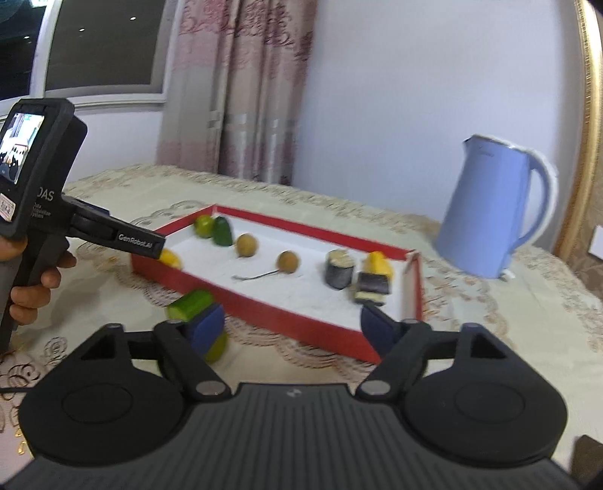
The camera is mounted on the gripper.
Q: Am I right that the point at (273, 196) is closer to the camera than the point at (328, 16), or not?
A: yes
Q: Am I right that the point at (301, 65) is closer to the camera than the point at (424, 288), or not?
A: no
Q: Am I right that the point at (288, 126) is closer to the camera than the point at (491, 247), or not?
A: no
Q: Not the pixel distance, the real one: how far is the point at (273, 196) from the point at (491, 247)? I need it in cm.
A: The point at (273, 196) and the point at (491, 247) sit about 46.3cm from each other.
